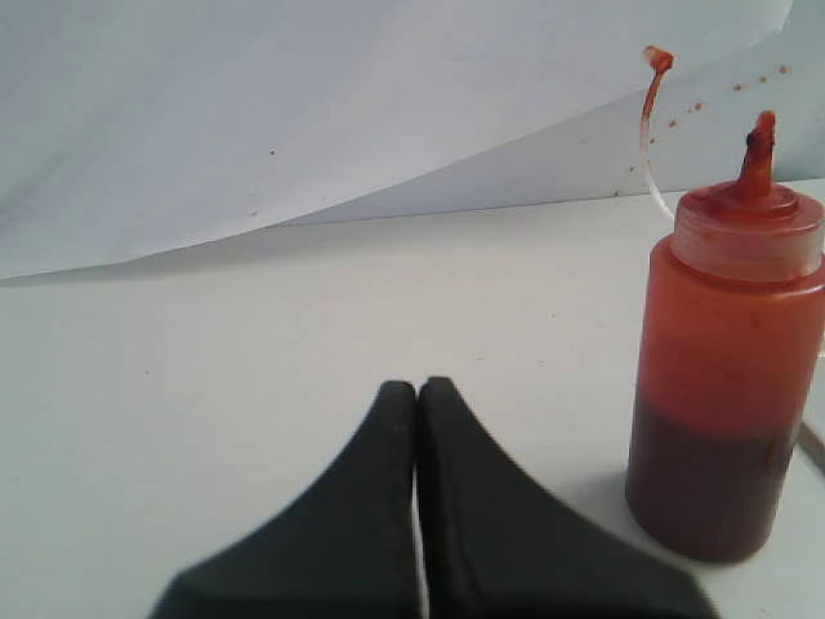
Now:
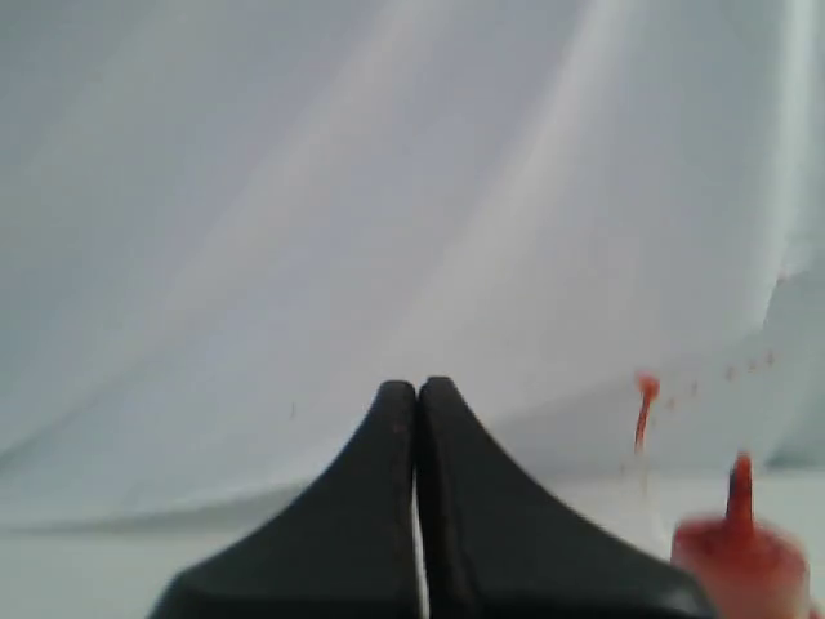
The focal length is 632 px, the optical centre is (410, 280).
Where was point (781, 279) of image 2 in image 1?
out of view
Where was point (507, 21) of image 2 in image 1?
out of view
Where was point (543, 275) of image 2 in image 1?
out of view
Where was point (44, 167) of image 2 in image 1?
out of view
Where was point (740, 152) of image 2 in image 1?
out of view
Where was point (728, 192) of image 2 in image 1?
out of view
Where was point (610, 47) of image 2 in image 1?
out of view
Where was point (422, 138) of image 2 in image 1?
out of view
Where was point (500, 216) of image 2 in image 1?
out of view
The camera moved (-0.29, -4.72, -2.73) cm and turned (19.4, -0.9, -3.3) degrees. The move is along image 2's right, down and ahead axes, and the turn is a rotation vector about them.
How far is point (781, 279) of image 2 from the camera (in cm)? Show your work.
Same point in image 1: out of view, so can't triangulate
Depth by eye ≈ 61.8 cm
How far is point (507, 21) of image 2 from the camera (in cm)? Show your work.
Same point in image 1: out of view, so can't triangulate
Depth by eye ≈ 54.3 cm
